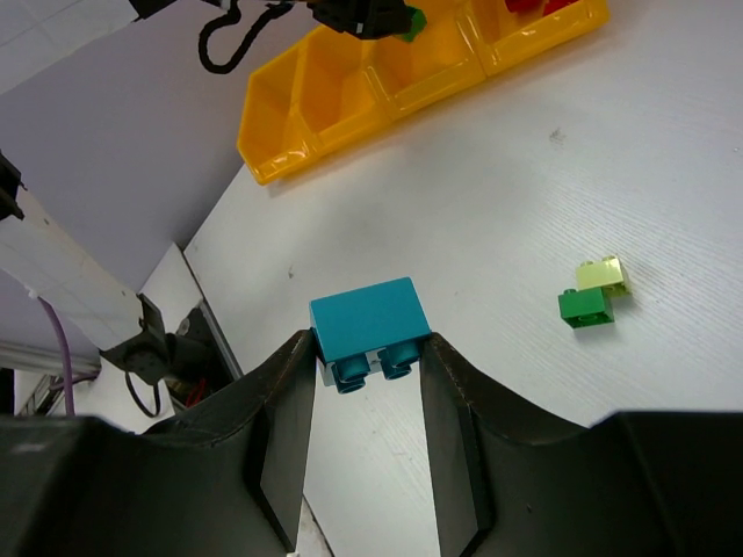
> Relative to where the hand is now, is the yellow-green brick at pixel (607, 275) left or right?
With respect to the fingers, the yellow-green brick at pixel (607, 275) is located on the right.
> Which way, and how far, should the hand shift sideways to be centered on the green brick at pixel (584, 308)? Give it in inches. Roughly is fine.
The lateral offset of the green brick at pixel (584, 308) from the gripper fingertips is 6 in to the right.
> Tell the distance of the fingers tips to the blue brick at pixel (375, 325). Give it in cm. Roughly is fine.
The blue brick at pixel (375, 325) is located 2 cm from the end effector's fingertips.
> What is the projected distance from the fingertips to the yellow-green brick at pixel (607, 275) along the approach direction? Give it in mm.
Measured along the approach axis, the fingertips are short of the yellow-green brick at pixel (607, 275) by 138 mm.
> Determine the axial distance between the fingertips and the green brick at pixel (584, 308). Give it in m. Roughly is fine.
For the fingertips to be even with the green brick at pixel (584, 308), the arm must advance 0.12 m.
